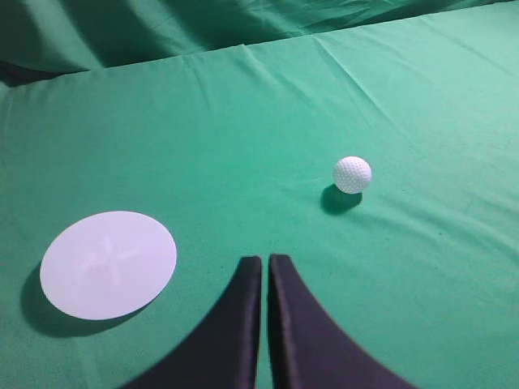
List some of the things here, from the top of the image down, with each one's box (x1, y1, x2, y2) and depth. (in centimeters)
- white golf ball: [333, 156, 371, 194], 40.9 cm
- white plate: [40, 212, 177, 319], 37.1 cm

